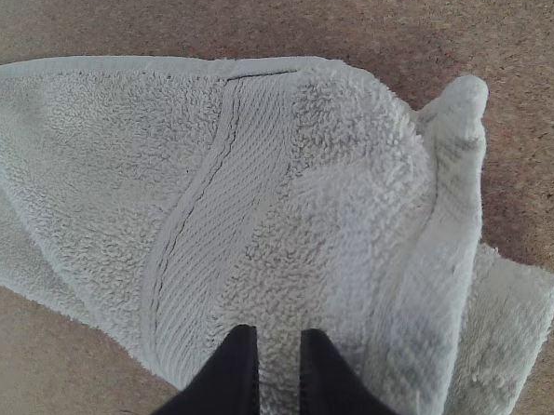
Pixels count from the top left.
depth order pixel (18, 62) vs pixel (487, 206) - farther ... Pixel (18, 62)
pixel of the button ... Can't see any button
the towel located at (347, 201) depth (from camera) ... 130 millimeters
